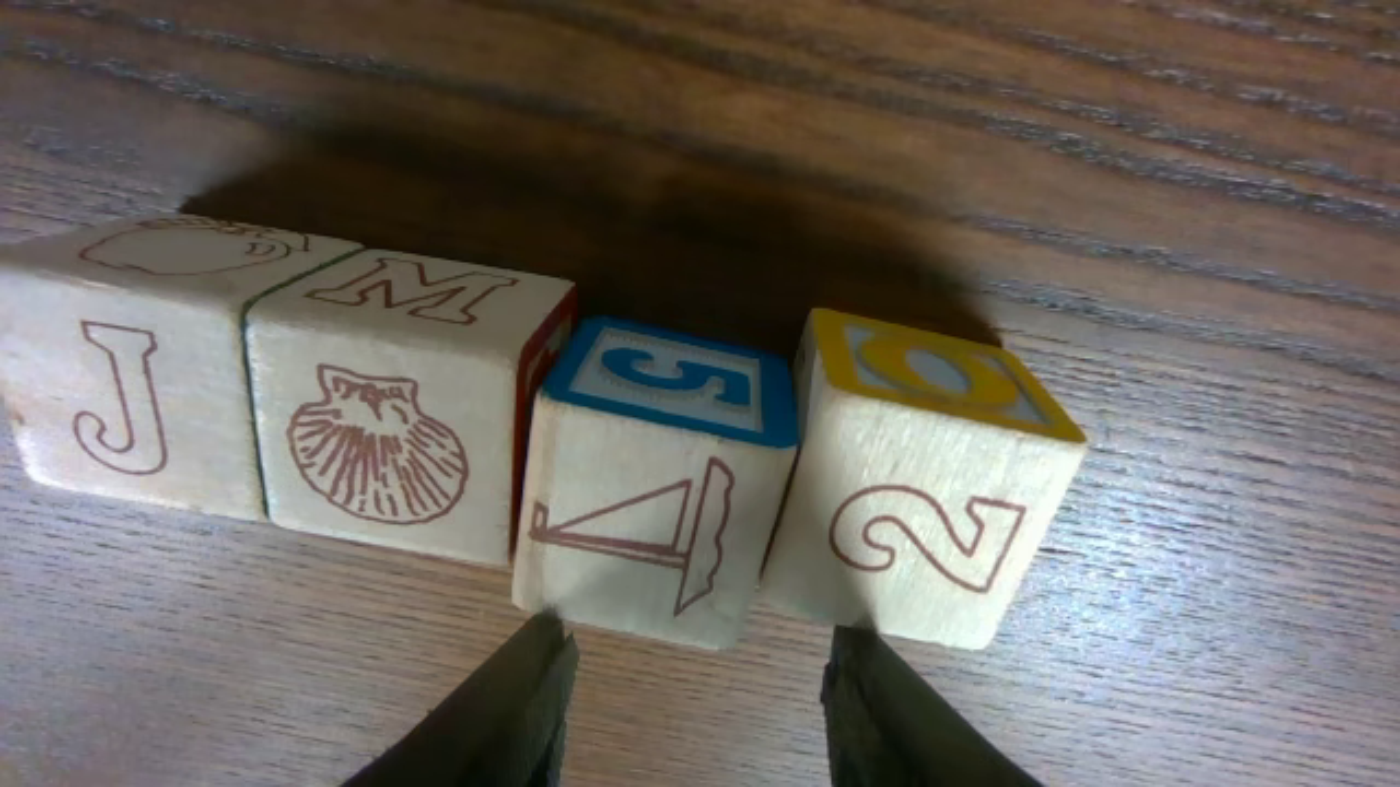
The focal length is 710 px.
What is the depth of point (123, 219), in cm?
9.4
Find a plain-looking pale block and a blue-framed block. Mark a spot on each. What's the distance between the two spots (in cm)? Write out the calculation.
Plain-looking pale block: pixel (941, 457), depth: about 7.7 cm
Blue-framed block: pixel (659, 374), depth: about 8.7 cm
Gap in the image plane: about 3.2 cm
Depth gap = 8.7 - 7.7 = 1.0 cm
Total distance = sqrt(gap in the image plane^2 + depth gap^2) = sqrt(3.2^2 + 1.0^2) = 3.4 cm
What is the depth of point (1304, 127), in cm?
8.9
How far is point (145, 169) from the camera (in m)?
0.101
